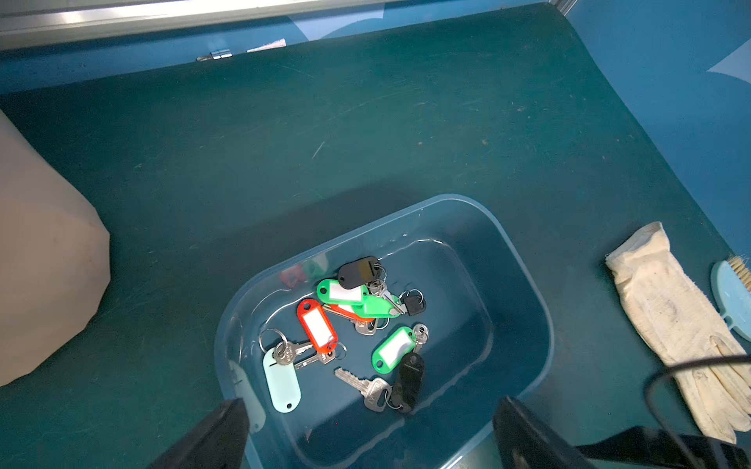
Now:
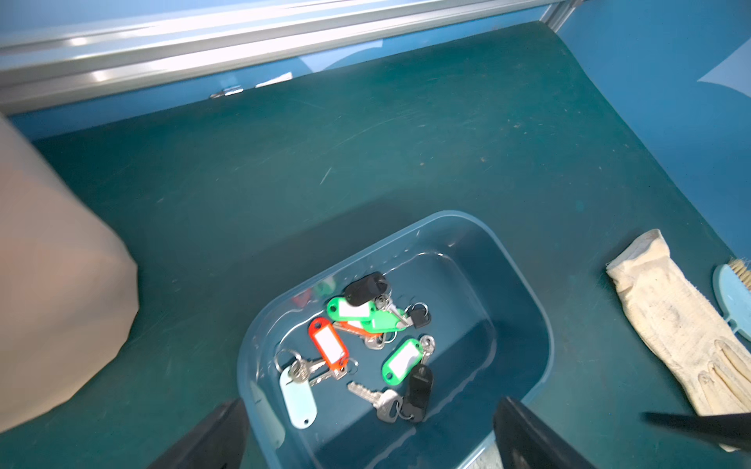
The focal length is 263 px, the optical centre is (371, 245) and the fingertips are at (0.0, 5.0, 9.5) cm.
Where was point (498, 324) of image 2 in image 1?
[496, 316]
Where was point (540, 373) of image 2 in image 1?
[538, 370]
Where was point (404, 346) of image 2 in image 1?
[396, 334]
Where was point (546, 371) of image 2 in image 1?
[545, 368]
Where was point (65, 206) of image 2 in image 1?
[34, 164]
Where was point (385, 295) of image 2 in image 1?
[380, 280]
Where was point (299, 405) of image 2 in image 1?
[282, 388]
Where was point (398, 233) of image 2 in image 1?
[396, 214]
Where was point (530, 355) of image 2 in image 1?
[528, 350]
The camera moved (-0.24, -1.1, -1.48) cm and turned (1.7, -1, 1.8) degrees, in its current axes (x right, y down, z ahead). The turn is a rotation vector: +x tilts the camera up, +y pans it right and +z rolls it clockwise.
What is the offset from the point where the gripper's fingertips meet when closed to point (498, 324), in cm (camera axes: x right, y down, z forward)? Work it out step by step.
Same point in image 1: (496, 316)
Lens distortion: small
Corrected for the turn = (496, 316) rotated by (-1.7, 1, -1.8) degrees = (505, 321)
Shift in x = 505 - 498 = 7 px, too small to triangulate
Depth by eye: about 27.9 cm
Right of the camera: about 13.5 cm
Down from the camera: about 7.8 cm
From the fingertips = (right, down, depth) - fingertips = (13.5, 7.8, 27.9) - (0.0, 5.0, 9.5) = (13.5, 2.8, 18.4) cm
Between the fingers? no
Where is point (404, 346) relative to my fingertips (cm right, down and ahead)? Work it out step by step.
Same point in image 1: (396, 334)
Lens distortion: small
Corrected for the turn = (396, 334) rotated by (-1.7, 1, -1.8) degrees = (404, 342)
Shift in y = 342 - 346 = -4 px, too small to triangulate
Depth by eye: about 25.3 cm
Right of the camera: about 3.1 cm
Down from the camera: about 9.1 cm
From the fingertips = (right, down, depth) - fingertips = (3.1, 9.1, 25.3) - (0.0, 5.0, 9.5) = (3.1, 4.1, 15.8) cm
Between the fingers? no
